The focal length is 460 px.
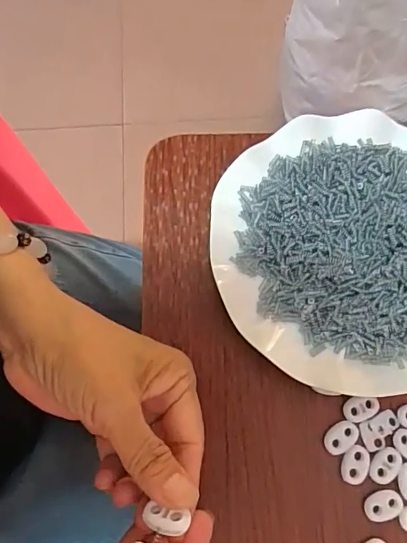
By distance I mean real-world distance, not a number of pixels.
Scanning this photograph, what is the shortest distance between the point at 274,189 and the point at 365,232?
67mm

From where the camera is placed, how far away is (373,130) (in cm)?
31.7

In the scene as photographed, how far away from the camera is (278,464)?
0.911 feet

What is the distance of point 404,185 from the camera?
30.9 cm

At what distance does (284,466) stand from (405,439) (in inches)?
2.98

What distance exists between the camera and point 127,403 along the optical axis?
0.202 metres

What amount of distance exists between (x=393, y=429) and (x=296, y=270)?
0.376 feet

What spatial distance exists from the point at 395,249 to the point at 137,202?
0.939 metres

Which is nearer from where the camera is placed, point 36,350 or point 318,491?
point 36,350

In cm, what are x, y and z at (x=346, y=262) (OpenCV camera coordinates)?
(9.3, -0.5, 29.7)

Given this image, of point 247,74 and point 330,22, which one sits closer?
point 330,22

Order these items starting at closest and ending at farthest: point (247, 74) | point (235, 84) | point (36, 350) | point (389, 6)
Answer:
point (36, 350) → point (389, 6) → point (247, 74) → point (235, 84)

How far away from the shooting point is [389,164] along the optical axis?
31.2cm

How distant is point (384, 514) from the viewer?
0.264m

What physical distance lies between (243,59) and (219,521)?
3.010 ft

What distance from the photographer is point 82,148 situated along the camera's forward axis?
1040 mm

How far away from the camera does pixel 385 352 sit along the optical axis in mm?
276

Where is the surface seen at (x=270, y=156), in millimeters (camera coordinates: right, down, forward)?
(45, -77, 313)

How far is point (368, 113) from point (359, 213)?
0.069m

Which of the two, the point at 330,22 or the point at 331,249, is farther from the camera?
the point at 330,22

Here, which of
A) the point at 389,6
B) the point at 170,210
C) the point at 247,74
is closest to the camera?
the point at 170,210

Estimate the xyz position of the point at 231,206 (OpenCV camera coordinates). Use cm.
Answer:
(1.8, -4.2, 30.4)

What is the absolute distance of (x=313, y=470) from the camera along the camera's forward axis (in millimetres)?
275
